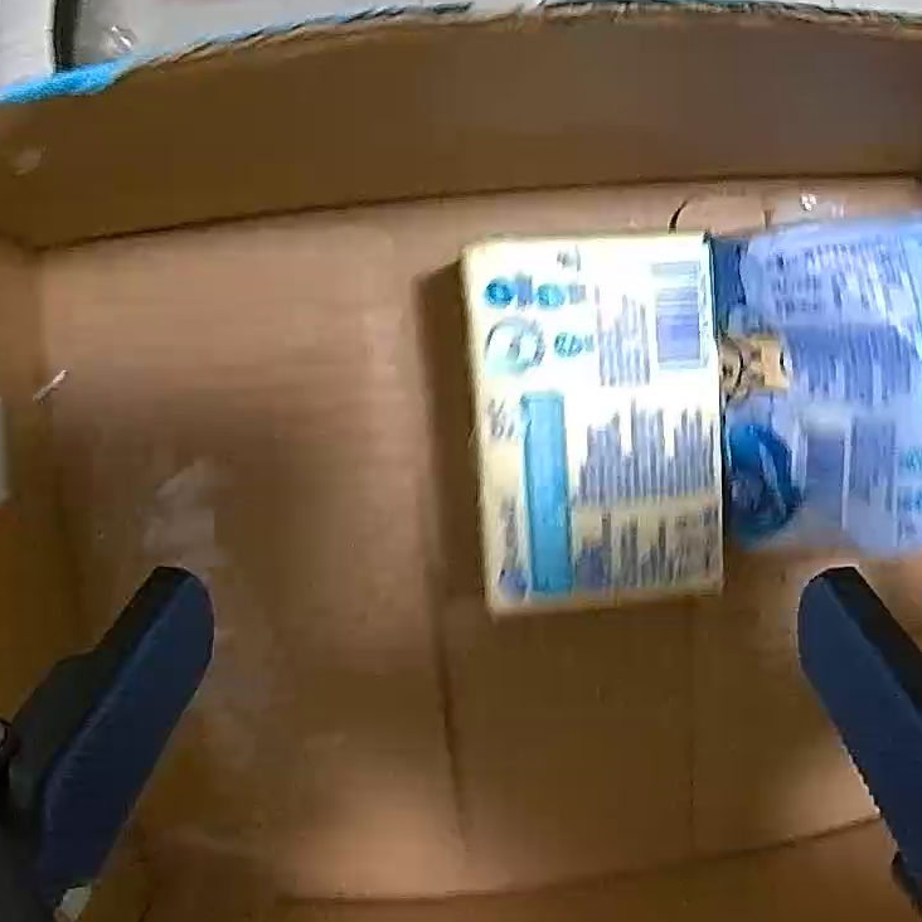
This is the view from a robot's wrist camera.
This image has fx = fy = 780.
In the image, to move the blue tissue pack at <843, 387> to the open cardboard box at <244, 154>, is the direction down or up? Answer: up
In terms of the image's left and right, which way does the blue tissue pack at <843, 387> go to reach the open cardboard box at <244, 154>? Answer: left
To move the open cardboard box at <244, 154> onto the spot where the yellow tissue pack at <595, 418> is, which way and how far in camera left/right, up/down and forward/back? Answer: 7.9cm right, 6.0cm down, 1.9cm forward
